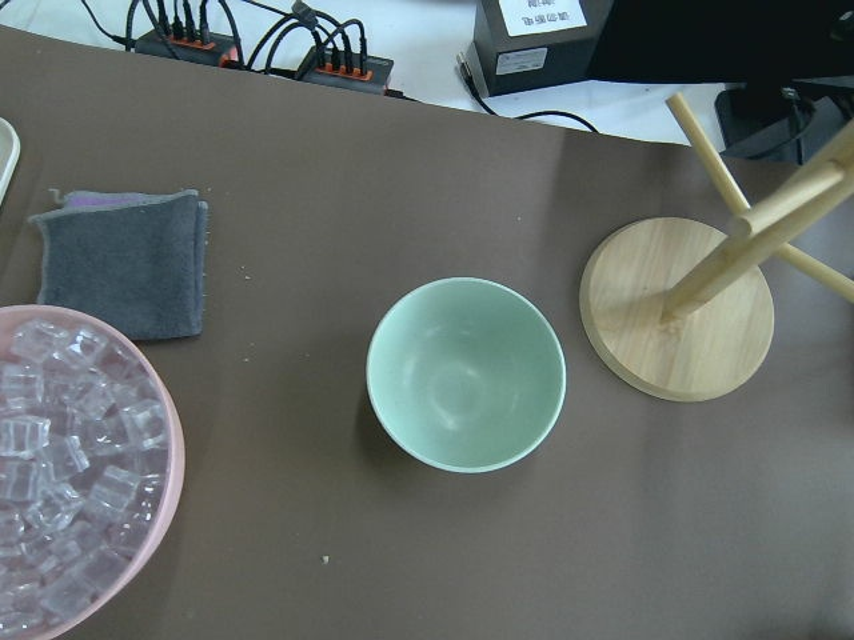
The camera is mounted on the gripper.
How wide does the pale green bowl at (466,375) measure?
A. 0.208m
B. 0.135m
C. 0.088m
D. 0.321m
B
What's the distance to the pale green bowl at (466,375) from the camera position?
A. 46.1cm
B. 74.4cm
A
